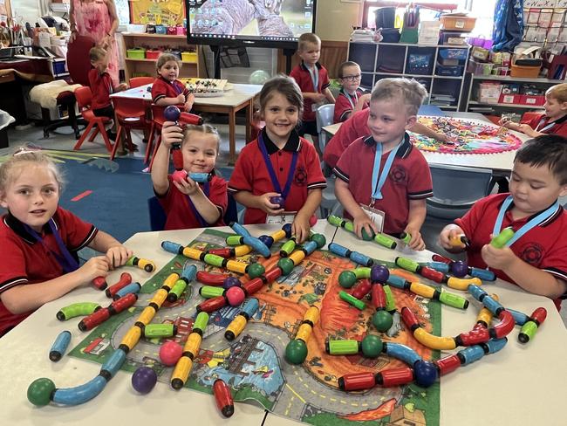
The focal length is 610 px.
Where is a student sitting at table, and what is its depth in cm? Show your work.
Pixel: (387, 166)
Edge pixels: (382, 230), (392, 79)
Size in the image = √((392 − 382)² + (230 − 79)²) = 151 px
True size ≈ 55.7 cm
Depth = focal length × true size ÷ size in the image = 610 × 55.7 ÷ 151 = 225.0 cm
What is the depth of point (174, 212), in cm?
225.0
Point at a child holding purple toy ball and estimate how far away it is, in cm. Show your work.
Pixel: (279, 165)
Edge pixels: (279, 76), (298, 242)
Size in the image = √((298 − 279)² + (242 − 76)²) = 167 px
True size ≈ 63.1 cm
Depth = focal length × true size ÷ size in the image = 610 × 63.1 ÷ 167 = 230.5 cm
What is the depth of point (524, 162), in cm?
189.3
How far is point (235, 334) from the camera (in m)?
1.559
